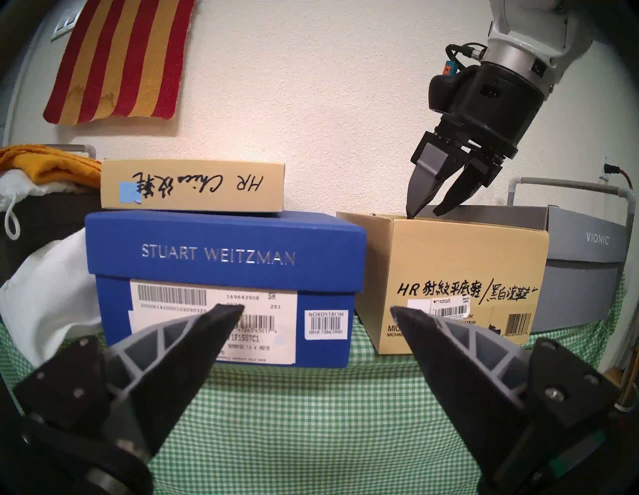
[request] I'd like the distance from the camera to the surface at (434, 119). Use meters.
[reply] 0.458 m from the camera.
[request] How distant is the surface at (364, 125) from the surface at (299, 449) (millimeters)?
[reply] roughly 502 mm
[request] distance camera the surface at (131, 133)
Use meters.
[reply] Its depth is about 0.425 m.
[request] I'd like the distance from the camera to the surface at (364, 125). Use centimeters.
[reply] Roughly 45.2 cm from the viewpoint.
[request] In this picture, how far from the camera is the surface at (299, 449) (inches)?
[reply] 8.1 in.
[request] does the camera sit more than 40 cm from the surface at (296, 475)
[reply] no
